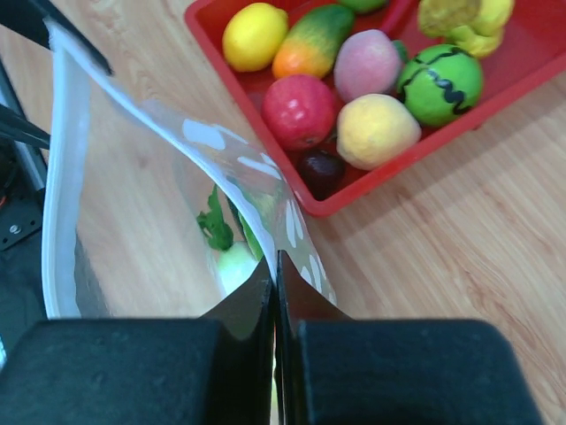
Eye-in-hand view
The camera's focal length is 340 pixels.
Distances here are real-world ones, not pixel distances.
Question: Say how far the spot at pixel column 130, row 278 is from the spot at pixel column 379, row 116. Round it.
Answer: 0.33 m

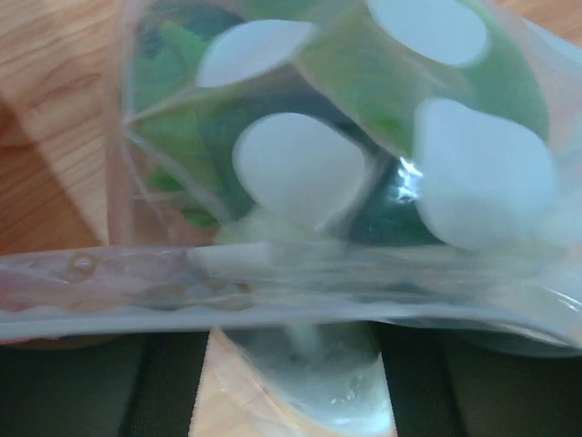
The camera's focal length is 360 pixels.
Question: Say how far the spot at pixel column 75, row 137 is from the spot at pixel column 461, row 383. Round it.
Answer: 0.15 m

